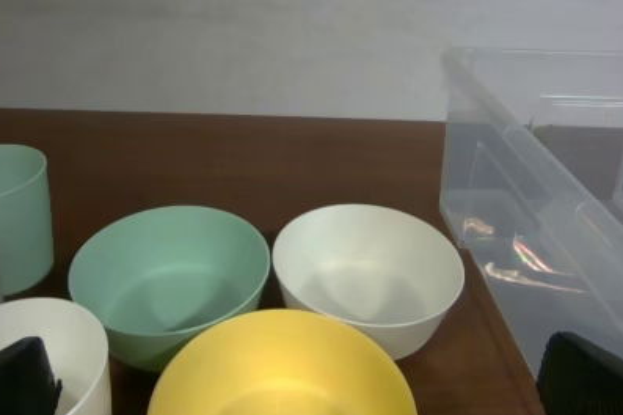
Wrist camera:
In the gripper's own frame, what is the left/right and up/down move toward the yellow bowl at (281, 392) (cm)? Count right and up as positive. (-1.1, -15.7)
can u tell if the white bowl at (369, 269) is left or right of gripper right
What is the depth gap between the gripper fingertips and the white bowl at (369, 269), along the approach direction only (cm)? 24.1
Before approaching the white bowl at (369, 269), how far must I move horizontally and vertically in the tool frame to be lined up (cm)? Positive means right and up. (5.0, -15.2)
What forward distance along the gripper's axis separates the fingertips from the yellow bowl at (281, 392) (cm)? 13.2
